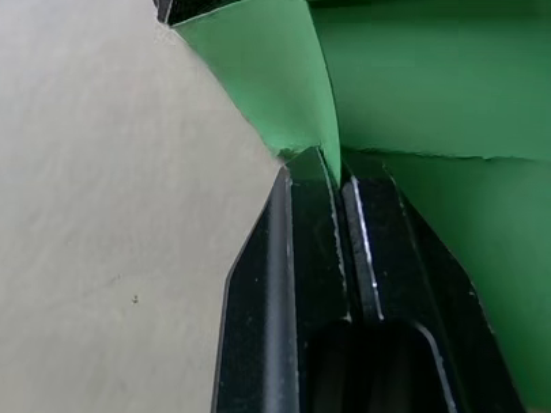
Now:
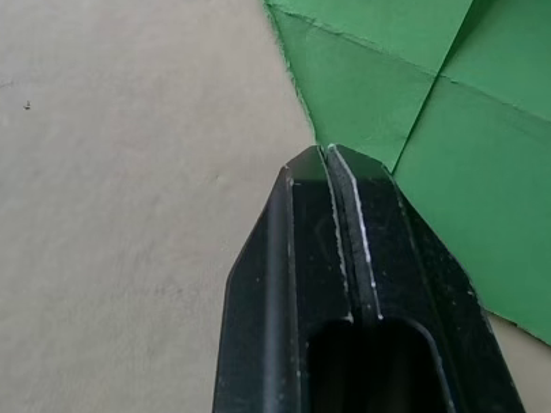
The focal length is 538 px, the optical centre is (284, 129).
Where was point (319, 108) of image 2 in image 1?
hidden
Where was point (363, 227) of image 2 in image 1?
on the gripper
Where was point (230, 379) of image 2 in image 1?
on the gripper
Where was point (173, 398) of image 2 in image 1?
out of view
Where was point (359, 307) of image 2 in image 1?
on the gripper
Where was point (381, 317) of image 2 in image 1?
on the gripper
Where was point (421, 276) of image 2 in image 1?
on the gripper
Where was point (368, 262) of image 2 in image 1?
on the gripper
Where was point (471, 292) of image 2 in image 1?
on the gripper
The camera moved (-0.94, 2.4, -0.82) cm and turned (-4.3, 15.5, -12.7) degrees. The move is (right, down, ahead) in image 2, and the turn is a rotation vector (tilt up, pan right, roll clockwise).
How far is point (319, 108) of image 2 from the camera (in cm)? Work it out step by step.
Match in image 1: hidden, so can't triangulate
Depth ≈ 10.8 cm
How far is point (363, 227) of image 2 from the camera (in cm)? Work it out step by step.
Match in image 1: it moves with the camera, so can't triangulate
Depth ≈ 6.8 cm
